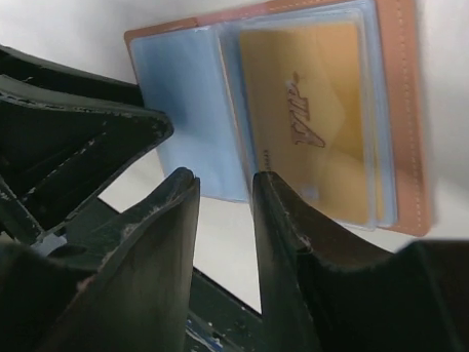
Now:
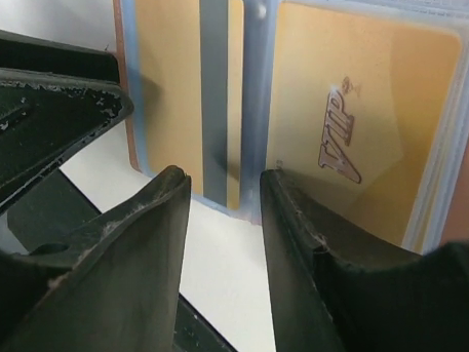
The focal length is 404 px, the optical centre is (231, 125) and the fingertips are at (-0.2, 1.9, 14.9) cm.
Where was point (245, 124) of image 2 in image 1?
[238, 126]
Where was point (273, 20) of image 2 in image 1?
[238, 45]
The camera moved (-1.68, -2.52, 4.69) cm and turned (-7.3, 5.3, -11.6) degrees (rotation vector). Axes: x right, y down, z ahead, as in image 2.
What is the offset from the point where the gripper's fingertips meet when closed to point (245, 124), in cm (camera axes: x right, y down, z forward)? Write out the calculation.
Match in image 1: (238, 126)
Lens distortion: small
With the camera's turn undone = (238, 126) rotated by (7.3, -5.3, 11.6) degrees = (206, 72)
Disparity in y = 72 - 124 = -52 px
Pixels from centre = 72 - 125 = -53 px
Depth = (focal length * move down - pixels from centre * move ahead) / disparity = (404 * (-2.52) - (-53) * 4.69) / (-52) = (-1018.08 - (-248.57)) / (-52) = -769.51 / (-52) = 14.8 cm
Right of the camera = (x - centre x) * depth / focal length = (245 - 231) * 14.8 / 404 = 0.5 cm
Down from the camera = (y - centre y) * depth / focal length = (124 - 125) * 14.8 / 404 = 0.0 cm
From the fingertips = (right, down, depth) - fingertips = (0.5, 0.0, 14.8) - (-0.2, 1.9, 14.9) = (0.7, -1.9, -0.1) cm
Is that point where the fingertips would close? maybe
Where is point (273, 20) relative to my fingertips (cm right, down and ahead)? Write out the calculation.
Match in image 1: (238, 45)
Lens distortion: small
With the camera's turn undone = (238, 45) rotated by (7.3, -5.3, 11.6) degrees = (222, -11)
Disparity in x = 222 - 273 = -51 px
Pixels from centre = 222 - 231 = -9 px
Depth = (focal length * move right - pixels from centre * move ahead) / disparity = (404 * (-1.68) - (-9) * 4.69) / (-51) = (-678.72 - (-42.21)) / (-51) = -636.51 / (-51) = 12.5 cm
Right of the camera = (x - centre x) * depth / focal length = (273 - 231) * 12.5 / 404 = 1.3 cm
Down from the camera = (y - centre y) * depth / focal length = (20 - 125) * 12.5 / 404 = -3.2 cm
From the fingertips = (right, down, depth) - fingertips = (1.3, -3.2, 12.5) - (-0.2, 1.9, 14.9) = (1.5, -5.1, -2.4) cm
Is that point where the fingertips would close? no
